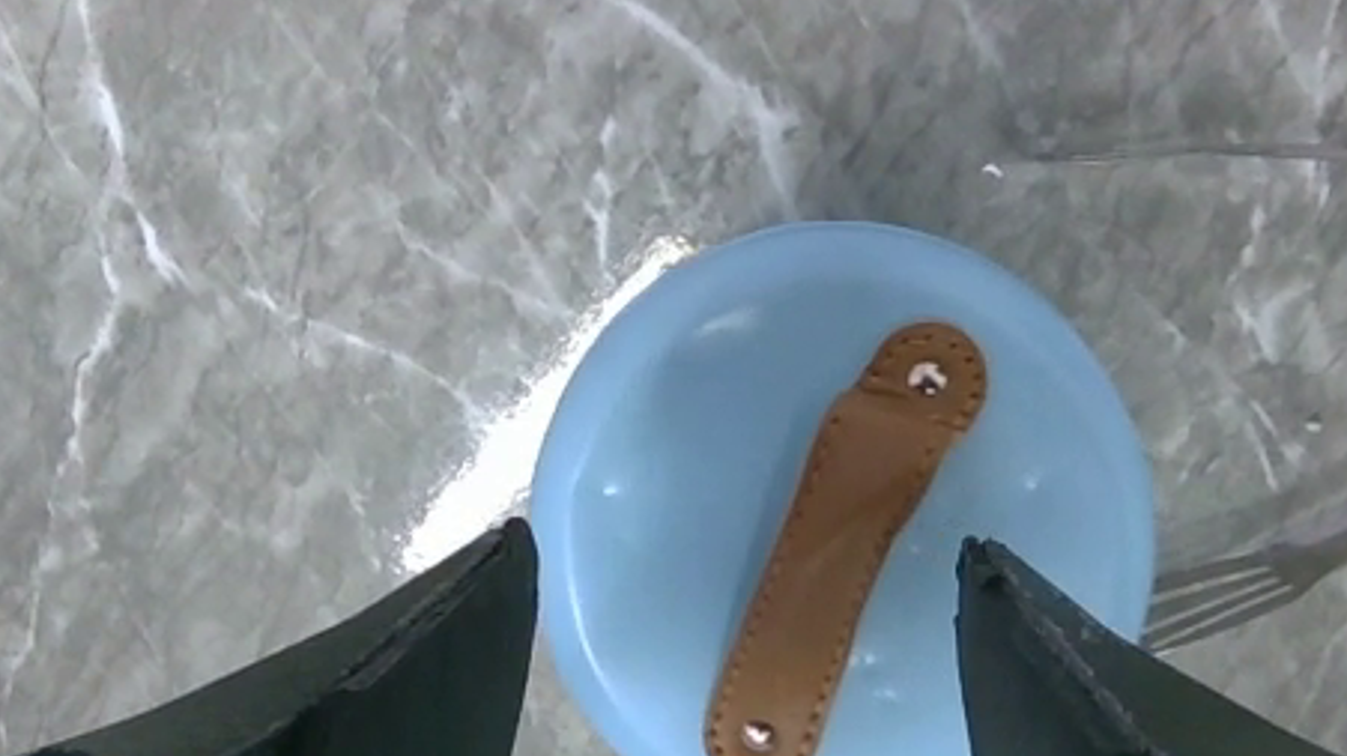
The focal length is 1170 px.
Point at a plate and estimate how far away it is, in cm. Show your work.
Position in the image: (691, 410)
Edges: (622, 753), (1039, 297)
Span in pixels = √((1039 - 622)² + (753 - 297)²) = 618 px
True span ≈ 10.4 cm
Depth = focal length · true span / span in pixels = 1170 · 10.4 / 618 = 19.7 cm
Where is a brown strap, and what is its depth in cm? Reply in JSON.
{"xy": [885, 440], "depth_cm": 17.9}
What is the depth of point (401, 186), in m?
0.340
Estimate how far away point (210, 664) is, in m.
0.361
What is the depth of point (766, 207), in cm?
34.4
